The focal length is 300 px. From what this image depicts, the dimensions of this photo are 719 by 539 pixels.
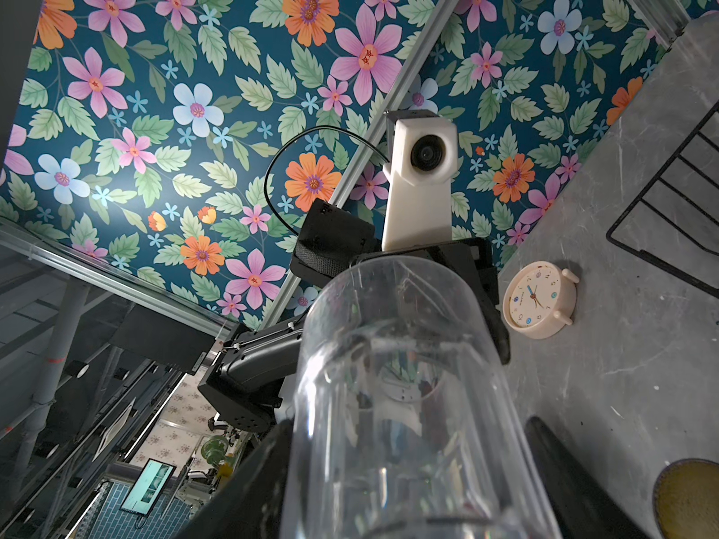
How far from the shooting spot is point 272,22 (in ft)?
1.853

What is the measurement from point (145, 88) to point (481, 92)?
640 mm

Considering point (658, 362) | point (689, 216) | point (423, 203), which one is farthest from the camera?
point (689, 216)

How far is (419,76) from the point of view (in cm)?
57.7

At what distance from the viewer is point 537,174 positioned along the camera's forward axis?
2.068 feet

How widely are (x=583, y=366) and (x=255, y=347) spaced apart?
440mm

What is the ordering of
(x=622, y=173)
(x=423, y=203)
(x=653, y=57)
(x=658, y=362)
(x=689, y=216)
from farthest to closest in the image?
1. (x=653, y=57)
2. (x=622, y=173)
3. (x=689, y=216)
4. (x=658, y=362)
5. (x=423, y=203)

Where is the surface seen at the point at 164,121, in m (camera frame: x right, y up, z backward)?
(-0.367, 0.268, -0.645)

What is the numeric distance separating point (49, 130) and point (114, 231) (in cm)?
19.1

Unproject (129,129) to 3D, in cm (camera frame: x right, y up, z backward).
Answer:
(-43.3, 25.4, -65.5)

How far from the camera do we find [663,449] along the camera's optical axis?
0.882ft

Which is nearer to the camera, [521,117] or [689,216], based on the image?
[689,216]

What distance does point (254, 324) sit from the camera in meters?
0.813

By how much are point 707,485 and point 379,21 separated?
0.730 meters

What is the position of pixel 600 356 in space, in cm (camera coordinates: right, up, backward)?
(32.7, -11.2, -36.7)

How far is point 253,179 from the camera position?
0.675 m

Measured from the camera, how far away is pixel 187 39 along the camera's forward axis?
0.589 meters

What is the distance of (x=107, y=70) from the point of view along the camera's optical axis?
2.035 ft

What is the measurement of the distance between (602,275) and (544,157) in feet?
1.056

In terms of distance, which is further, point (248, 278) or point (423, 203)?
point (248, 278)

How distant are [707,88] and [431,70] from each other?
446 mm

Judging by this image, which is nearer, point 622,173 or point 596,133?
point 622,173

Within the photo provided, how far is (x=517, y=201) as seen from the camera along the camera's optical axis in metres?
0.657
